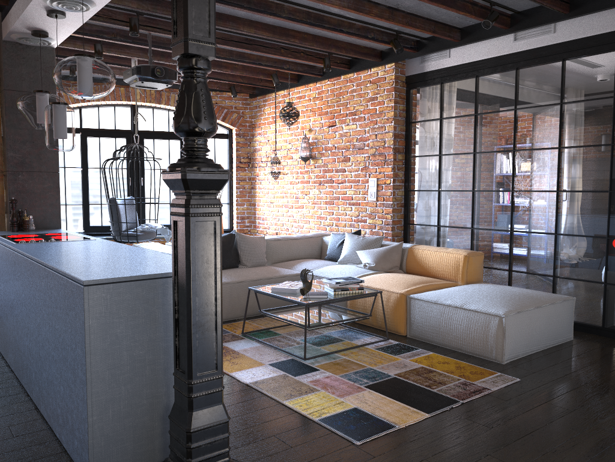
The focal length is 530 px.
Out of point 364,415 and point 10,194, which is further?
point 10,194

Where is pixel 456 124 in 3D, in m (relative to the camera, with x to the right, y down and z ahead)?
(1.52, -1.12, 5.44)

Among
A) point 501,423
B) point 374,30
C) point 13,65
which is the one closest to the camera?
point 501,423

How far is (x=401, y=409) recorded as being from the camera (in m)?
2.89

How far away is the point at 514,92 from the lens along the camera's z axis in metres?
4.92

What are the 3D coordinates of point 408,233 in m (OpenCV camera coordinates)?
(1.14, -0.01, 6.01)

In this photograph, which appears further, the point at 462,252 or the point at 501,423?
the point at 462,252

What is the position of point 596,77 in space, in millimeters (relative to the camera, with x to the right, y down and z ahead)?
(2359, -1277, 4353)

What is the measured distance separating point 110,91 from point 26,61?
68.2 inches

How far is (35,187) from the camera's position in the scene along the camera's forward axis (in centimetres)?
461

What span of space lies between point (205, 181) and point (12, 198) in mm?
3305

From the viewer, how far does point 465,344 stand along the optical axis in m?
3.89

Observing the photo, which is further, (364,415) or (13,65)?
(13,65)

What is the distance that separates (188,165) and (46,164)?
329 cm

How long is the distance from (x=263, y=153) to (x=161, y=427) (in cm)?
595

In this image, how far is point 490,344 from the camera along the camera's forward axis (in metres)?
3.73

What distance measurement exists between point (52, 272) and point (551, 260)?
404cm

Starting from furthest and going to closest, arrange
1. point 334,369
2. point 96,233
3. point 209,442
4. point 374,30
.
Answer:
point 96,233
point 374,30
point 334,369
point 209,442

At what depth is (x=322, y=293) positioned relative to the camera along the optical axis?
3938 mm

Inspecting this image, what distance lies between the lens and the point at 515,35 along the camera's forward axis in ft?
15.9

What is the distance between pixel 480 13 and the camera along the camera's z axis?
172 inches

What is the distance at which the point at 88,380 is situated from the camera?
6.89 ft

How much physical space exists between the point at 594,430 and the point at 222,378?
191 centimetres
